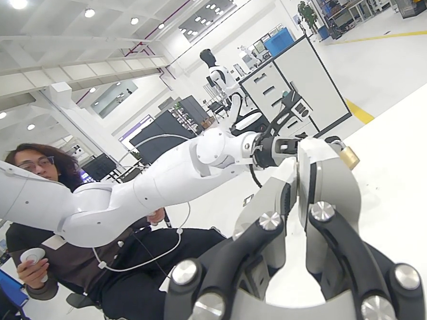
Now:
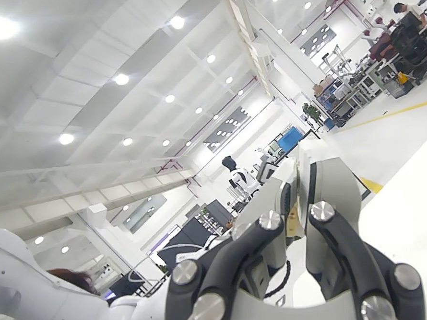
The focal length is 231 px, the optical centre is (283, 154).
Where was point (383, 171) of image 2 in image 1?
[367, 97]
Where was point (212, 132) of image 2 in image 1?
[190, 17]
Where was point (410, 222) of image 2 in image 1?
[399, 159]
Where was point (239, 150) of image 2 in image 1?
[219, 44]
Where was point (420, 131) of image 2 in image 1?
[417, 62]
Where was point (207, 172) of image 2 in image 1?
[182, 64]
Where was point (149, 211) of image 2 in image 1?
[118, 97]
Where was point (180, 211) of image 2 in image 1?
[152, 101]
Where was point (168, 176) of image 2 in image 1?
[138, 61]
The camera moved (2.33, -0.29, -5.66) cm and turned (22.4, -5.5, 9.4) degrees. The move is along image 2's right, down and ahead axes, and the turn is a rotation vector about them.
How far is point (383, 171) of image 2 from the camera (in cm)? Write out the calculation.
Match in image 1: (367, 97)
Lens distortion: small
Corrected for the turn = (367, 97) rotated by (-22.4, 5.5, -9.4) degrees = (387, 173)
Disparity in x = 387 - 383 = 4 px, too small to triangulate
Depth by eye ≈ 250.2 cm
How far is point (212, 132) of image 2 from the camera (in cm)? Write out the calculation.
Match in image 1: (190, 17)
Lens distortion: small
Corrected for the turn = (190, 17) rotated by (-22.4, 5.5, -9.4) degrees = (213, 135)
Disparity in y = 135 - 132 = 3 px, too small to triangulate
Depth by eye ≈ 680.8 cm
